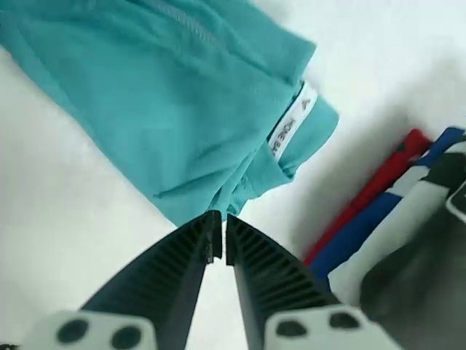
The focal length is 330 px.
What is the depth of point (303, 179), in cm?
20.6
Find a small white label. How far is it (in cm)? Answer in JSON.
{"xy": [298, 111], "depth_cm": 18.8}
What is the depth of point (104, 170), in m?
0.196
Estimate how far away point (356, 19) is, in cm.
18.4
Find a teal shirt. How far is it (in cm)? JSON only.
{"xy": [180, 87], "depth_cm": 18.5}
